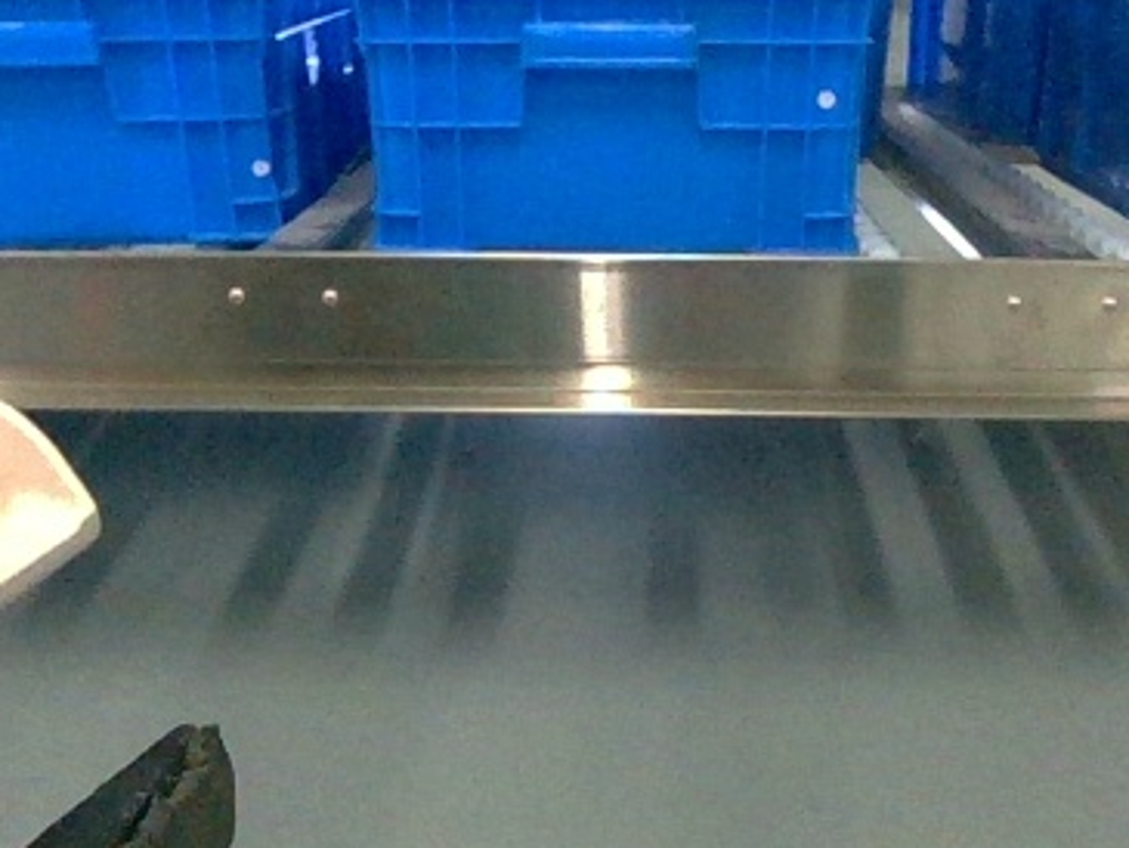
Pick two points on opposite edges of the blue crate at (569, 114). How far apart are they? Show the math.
Actual span ~ 29.7 cm
Endpoints: (374, 112), (859, 119)
Span in the image = sqrt((859 - 374)**2 + (119 - 112)**2) = 485 px
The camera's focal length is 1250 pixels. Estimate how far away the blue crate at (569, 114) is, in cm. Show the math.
Depth = focal length * actual span / span in the image = 1250 * 29.7 / 485 = 76.5 cm
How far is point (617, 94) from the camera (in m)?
0.756
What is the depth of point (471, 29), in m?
0.739
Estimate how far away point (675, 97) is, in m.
0.756
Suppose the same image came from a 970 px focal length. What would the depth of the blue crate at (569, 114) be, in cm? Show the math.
Depth = focal length * actual span / span in the image = 970 * 29.7 / 485 = 59.4 cm
